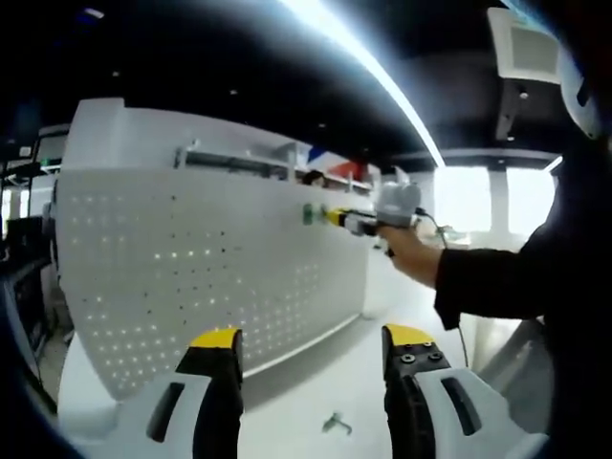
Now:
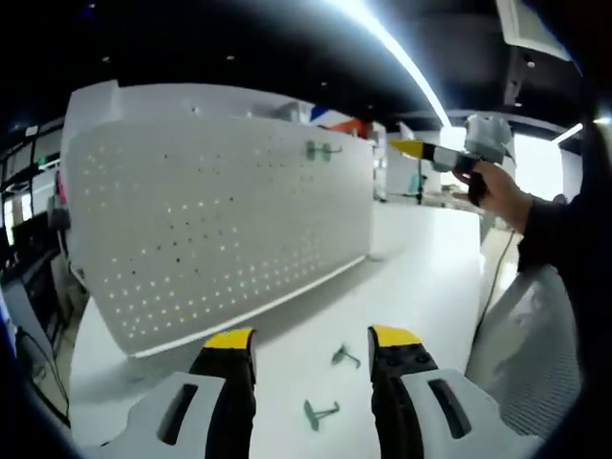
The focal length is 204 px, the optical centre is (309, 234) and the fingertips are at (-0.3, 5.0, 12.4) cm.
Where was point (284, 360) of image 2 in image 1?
[275, 423]
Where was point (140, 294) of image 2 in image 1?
[125, 337]
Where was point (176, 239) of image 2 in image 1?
[165, 288]
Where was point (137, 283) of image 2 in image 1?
[123, 326]
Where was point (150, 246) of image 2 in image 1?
[138, 292]
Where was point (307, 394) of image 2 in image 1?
[299, 457]
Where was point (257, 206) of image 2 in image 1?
[250, 262]
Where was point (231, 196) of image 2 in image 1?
[224, 247]
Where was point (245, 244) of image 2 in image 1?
[236, 298]
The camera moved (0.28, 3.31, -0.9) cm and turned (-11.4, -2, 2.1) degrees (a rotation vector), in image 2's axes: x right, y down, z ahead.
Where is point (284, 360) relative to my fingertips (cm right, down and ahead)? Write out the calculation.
Same point in image 1: (275, 423)
Lens distortion: too large to triangulate
Estimated depth ≈ 26.6 cm
Right of the camera ≈ -3.7 cm
Down from the camera ≈ 19.1 cm
From the fingertips = (right, down, depth) - fingertips = (-3.7, 19.1, 26.6) - (-0.3, 5.0, 12.4) = (-3.4, 14.1, 14.2) cm
Between the fingers? no
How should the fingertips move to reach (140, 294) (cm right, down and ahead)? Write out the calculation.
Same point in image 1: (125, 337)
Lens distortion: too large to triangulate
Estimated depth ≈ 21.6 cm
Right of the camera ≈ -25.2 cm
Down from the camera ≈ 8.9 cm
From the fingertips = (right, down, depth) - fingertips = (-25.2, 8.9, 21.6) - (-0.3, 5.0, 12.4) = (-24.9, 3.9, 9.2) cm
Between the fingers? no
